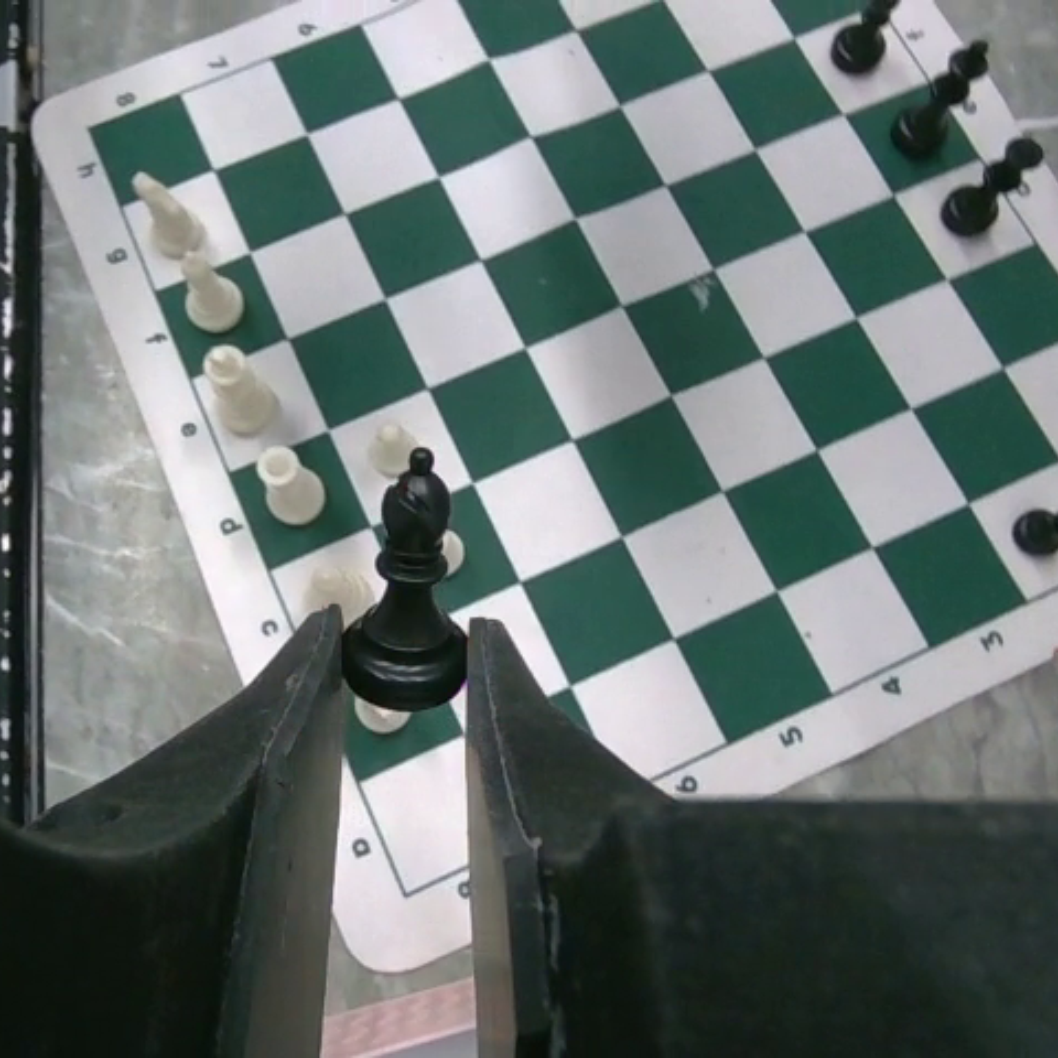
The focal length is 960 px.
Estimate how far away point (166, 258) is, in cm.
34.4
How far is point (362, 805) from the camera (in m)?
0.298
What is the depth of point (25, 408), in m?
0.333
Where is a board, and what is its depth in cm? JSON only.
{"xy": [591, 254], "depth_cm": 34.1}
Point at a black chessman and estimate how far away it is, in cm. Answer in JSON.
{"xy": [402, 644], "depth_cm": 13.8}
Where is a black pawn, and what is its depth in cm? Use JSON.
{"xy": [973, 203], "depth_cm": 33.3}
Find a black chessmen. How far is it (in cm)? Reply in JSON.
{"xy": [856, 54], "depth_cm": 35.2}
